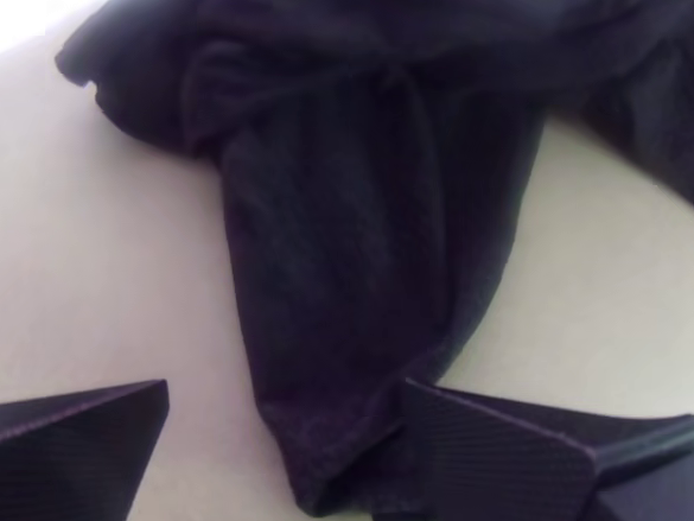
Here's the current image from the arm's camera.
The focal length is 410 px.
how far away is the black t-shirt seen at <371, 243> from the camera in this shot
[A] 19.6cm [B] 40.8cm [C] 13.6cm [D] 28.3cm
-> [C] 13.6cm
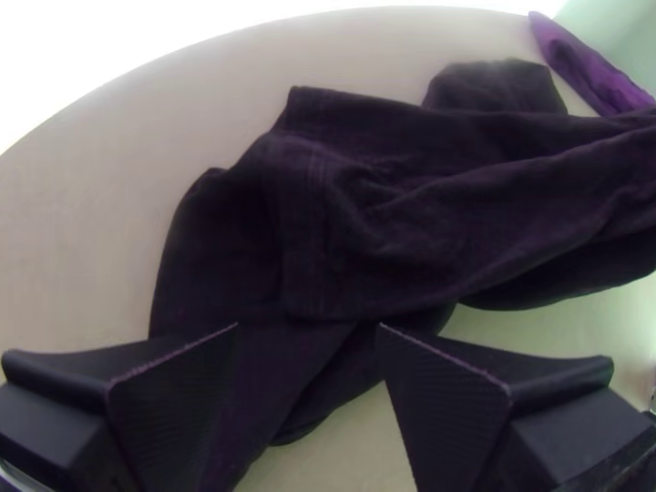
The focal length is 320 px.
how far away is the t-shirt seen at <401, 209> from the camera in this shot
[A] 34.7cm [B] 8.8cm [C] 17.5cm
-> [C] 17.5cm
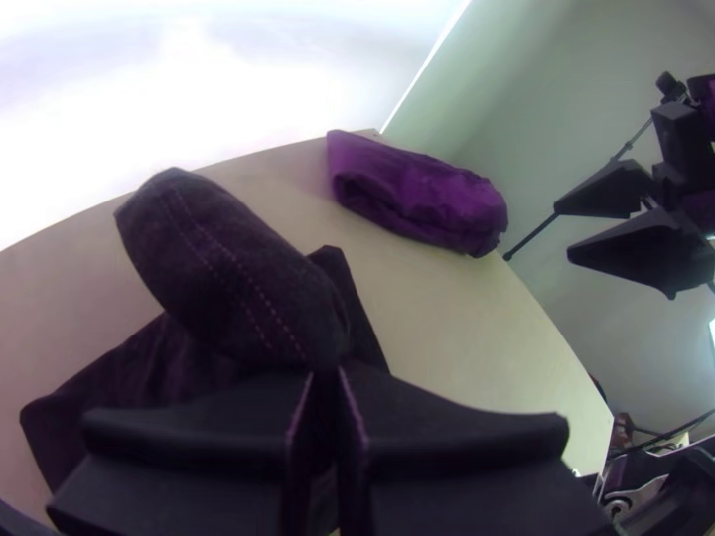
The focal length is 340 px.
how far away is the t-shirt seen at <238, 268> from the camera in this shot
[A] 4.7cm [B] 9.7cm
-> [B] 9.7cm
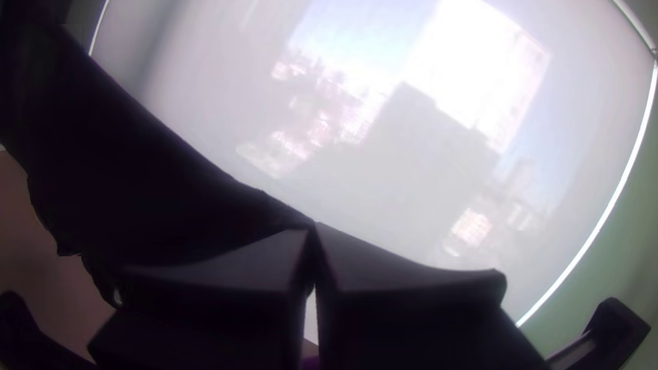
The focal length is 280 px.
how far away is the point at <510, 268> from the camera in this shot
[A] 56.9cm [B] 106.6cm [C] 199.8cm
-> [A] 56.9cm
